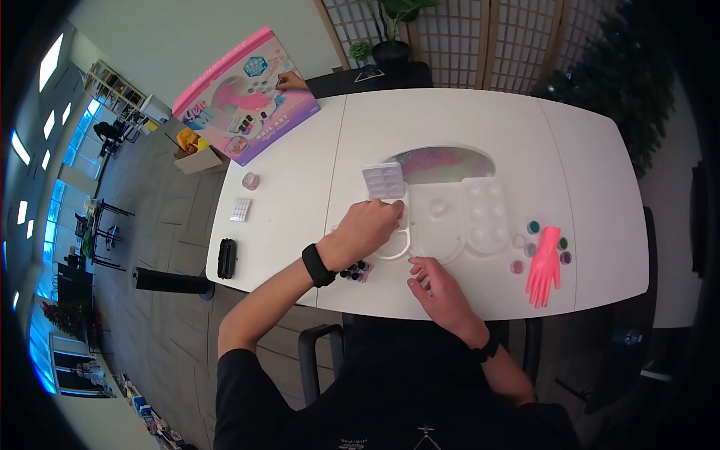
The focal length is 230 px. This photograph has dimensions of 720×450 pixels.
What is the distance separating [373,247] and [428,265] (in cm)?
10.1

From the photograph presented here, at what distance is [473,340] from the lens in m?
0.308

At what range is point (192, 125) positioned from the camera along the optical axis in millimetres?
450

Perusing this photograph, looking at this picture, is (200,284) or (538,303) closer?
(538,303)

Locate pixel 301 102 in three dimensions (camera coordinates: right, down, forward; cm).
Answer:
(-15.9, -33.7, 58.9)

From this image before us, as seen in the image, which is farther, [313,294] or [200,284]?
[200,284]

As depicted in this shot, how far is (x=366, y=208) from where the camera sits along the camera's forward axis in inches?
14.39

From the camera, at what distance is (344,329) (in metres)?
0.670

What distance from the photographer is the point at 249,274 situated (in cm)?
55.0

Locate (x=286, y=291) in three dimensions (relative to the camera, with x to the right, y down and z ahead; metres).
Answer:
(-0.098, 0.101, 0.306)

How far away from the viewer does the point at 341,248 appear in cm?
32.8

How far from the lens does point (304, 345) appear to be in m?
0.481

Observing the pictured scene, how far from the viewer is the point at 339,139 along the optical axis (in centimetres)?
59.6

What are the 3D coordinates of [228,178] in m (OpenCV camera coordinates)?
(-0.429, -0.137, 0.680)

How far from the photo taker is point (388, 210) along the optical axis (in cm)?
36.3

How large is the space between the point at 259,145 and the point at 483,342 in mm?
753

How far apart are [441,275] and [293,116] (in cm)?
58.1

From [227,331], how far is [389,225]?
0.314 m

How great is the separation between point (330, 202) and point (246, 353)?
38.0cm

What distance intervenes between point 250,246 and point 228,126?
1.098ft
